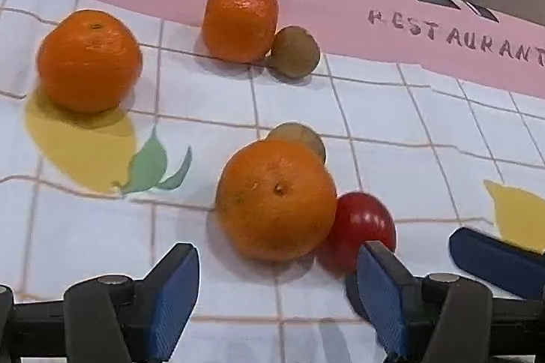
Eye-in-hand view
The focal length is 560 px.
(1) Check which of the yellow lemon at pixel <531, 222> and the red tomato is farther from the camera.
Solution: The yellow lemon.
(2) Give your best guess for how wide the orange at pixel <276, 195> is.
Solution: 4.6 centimetres.
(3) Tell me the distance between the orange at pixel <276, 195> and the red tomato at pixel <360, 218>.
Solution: 4.1 centimetres.
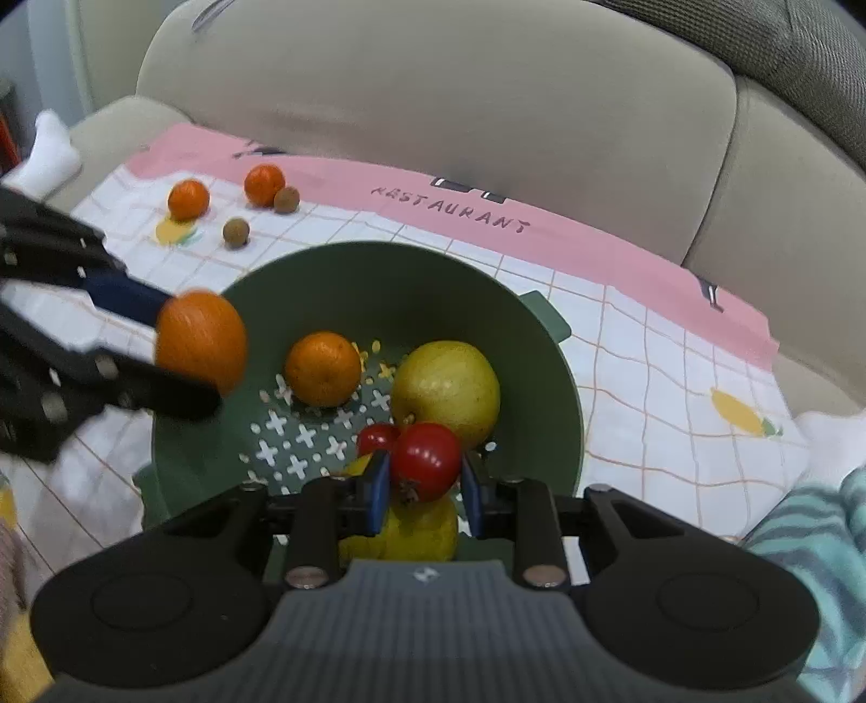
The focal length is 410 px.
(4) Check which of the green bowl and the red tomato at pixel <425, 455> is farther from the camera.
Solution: The green bowl.
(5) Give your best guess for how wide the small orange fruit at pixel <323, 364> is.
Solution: 4.5 centimetres.
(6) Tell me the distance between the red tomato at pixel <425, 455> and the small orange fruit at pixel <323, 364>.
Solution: 10.8 centimetres.
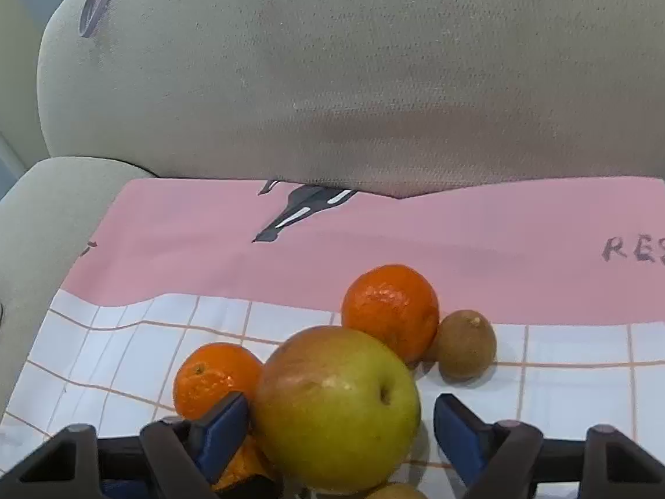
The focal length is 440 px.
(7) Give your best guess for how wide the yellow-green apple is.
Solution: 5.0 centimetres.
